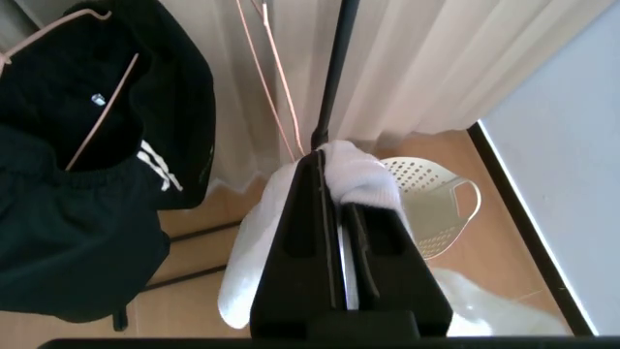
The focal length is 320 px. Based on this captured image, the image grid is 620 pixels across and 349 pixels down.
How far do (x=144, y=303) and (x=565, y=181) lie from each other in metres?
1.695

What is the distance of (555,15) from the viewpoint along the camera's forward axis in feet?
2.963

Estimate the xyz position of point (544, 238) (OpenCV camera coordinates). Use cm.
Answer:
(102.6, 28.1, 136.0)

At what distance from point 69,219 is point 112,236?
79mm

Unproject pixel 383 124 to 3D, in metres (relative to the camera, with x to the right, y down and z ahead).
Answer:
(0.308, -0.200, 1.287)

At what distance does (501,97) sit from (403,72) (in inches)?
27.16

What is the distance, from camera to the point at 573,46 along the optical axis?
3.474 ft

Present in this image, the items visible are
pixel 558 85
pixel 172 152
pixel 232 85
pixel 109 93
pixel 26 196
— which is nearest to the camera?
pixel 26 196

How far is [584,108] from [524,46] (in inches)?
12.32

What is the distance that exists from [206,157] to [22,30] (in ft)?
1.197

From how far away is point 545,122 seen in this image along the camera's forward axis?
123.0 cm

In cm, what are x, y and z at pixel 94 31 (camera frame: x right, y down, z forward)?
(-27.1, -18.1, 40.4)

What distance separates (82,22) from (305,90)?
65.8 cm

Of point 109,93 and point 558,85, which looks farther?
point 558,85

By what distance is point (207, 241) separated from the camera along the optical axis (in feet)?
4.377

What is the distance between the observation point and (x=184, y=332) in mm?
1209

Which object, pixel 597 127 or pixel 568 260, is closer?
pixel 597 127

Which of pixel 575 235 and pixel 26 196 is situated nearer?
pixel 26 196

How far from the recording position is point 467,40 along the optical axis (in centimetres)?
90.3

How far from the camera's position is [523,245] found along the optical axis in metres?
1.450

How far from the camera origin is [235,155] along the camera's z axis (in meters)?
1.217

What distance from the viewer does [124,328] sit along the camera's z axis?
1.200 m

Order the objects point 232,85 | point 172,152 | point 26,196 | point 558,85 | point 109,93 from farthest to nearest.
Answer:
point 558,85, point 232,85, point 172,152, point 109,93, point 26,196
